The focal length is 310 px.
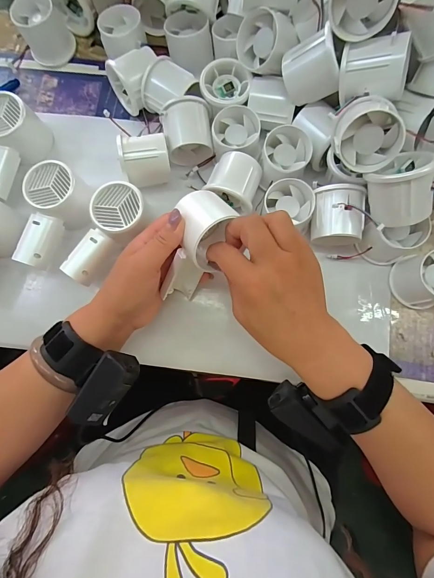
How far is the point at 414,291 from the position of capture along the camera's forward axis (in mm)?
331

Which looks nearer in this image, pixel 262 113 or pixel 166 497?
pixel 166 497

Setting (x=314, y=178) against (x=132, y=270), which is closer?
(x=132, y=270)

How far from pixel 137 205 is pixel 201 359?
18.0 cm

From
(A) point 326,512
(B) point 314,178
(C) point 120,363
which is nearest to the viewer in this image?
(C) point 120,363

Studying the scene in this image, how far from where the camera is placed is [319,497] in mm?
423

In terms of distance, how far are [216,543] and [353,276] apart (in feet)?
0.905

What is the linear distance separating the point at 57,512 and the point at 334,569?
0.180 m

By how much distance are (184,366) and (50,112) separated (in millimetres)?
360

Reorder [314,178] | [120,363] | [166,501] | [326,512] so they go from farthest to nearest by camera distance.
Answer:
[326,512] → [314,178] → [120,363] → [166,501]

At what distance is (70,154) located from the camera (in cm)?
38.2

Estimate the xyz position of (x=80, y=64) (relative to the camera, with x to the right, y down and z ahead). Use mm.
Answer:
(-181, -298, 411)

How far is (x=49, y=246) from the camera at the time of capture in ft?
1.097

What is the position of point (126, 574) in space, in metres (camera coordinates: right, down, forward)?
(-0.052, 0.165, 0.178)

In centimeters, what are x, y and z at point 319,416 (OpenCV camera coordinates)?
(8.9, 11.1, 26.9)

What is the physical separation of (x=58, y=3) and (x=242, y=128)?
0.292 m

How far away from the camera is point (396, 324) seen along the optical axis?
13.18 inches

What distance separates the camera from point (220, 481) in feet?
0.919

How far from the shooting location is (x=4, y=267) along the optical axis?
35.8 centimetres

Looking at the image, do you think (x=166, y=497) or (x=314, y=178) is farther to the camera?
(x=314, y=178)

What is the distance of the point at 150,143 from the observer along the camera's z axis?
0.326 metres

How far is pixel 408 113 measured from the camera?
0.291 meters

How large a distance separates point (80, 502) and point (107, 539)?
0.030 m
